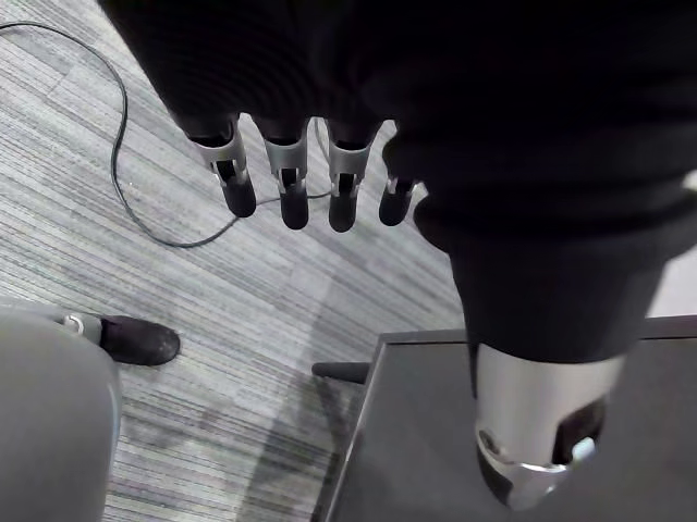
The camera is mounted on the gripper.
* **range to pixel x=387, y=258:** 78.2 centimetres
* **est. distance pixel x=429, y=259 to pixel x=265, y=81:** 80.7 centimetres
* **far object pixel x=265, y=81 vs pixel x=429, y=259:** Pixel x=429, y=259
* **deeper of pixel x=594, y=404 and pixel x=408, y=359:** Pixel x=408, y=359
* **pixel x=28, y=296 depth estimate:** 46.6 centimetres
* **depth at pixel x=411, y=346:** 41.8 centimetres
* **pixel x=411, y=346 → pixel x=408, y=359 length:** 1.7 centimetres
